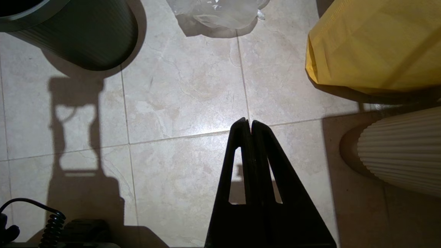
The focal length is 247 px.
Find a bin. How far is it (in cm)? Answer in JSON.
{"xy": [87, 33], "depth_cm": 46.3}
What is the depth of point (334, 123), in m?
0.613
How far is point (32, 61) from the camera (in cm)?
63.1
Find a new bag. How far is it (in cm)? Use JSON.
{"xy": [217, 15], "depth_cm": 61.5}
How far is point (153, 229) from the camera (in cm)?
59.9
